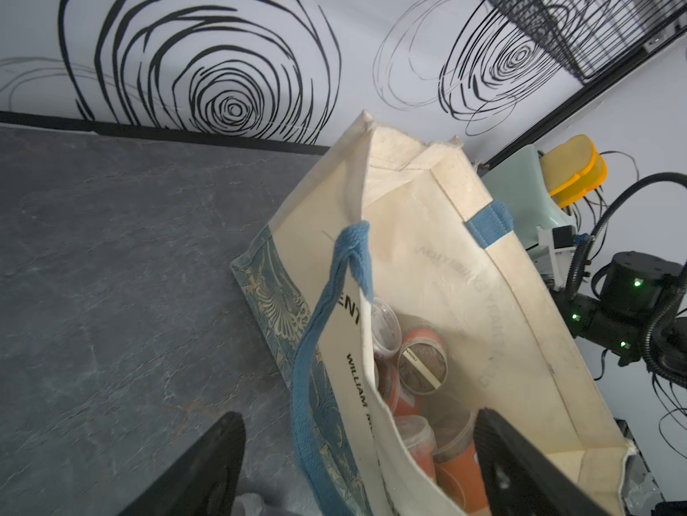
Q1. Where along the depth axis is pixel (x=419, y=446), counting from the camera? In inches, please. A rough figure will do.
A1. 9in

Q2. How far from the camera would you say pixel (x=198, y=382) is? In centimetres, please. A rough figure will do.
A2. 29cm

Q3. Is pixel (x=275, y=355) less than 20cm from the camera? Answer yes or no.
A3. no

